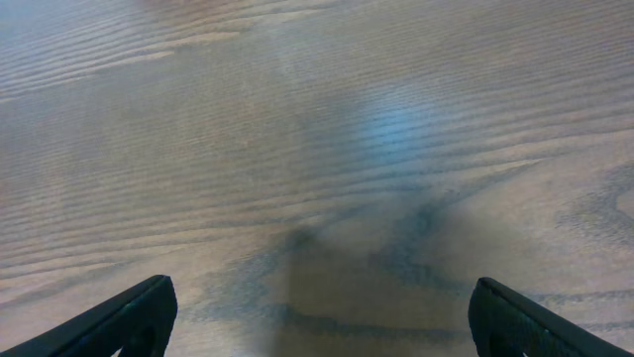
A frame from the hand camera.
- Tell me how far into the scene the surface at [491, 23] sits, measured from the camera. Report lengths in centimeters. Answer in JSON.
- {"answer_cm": 23.4}
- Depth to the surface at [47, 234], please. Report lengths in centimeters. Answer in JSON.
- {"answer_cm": 22.1}
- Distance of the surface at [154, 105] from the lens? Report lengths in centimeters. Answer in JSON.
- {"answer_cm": 25.7}
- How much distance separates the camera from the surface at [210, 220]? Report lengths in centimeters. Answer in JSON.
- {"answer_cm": 20.4}
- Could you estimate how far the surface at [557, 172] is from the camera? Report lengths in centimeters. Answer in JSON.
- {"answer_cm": 18.0}
